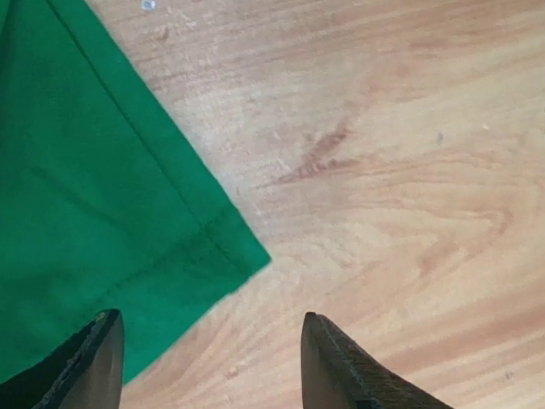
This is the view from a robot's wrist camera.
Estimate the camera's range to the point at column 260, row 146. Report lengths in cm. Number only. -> 17.1
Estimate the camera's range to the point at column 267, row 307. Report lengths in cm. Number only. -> 18.8
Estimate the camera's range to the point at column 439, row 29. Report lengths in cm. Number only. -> 18.0
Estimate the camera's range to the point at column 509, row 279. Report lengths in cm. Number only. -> 21.8
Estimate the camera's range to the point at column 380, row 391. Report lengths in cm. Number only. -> 9.9
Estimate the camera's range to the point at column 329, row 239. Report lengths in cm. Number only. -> 18.8
